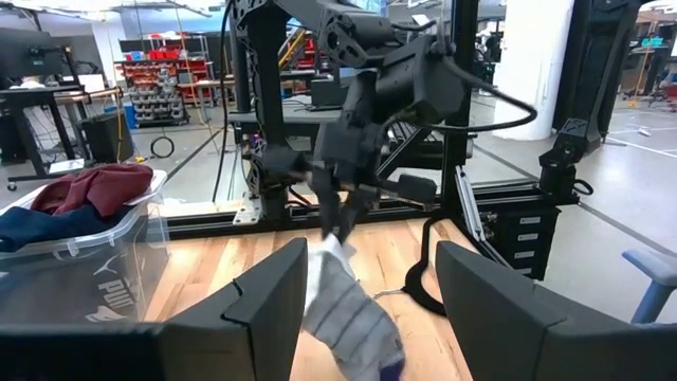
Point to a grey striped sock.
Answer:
[344, 311]

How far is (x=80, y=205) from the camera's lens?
0.484m

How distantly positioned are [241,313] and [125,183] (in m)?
0.556

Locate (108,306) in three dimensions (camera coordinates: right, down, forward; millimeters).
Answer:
(-353, 169, 513)

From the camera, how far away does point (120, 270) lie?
1.621 ft

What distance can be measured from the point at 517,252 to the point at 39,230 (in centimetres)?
101.3

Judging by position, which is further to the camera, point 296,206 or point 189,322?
point 296,206

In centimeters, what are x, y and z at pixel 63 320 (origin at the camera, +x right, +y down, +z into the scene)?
(-40.5, 18.4, 49.5)

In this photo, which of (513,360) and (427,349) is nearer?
(513,360)

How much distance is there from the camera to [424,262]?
2.417 feet

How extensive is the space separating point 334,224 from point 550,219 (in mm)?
802

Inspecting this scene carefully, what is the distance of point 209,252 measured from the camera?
2.520ft

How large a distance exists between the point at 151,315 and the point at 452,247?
62.5 cm

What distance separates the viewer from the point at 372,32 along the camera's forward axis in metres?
0.362

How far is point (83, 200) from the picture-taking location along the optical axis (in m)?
0.487

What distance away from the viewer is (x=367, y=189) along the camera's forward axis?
1.155 feet

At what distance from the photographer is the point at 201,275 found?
68.5 cm

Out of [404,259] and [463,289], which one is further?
[404,259]
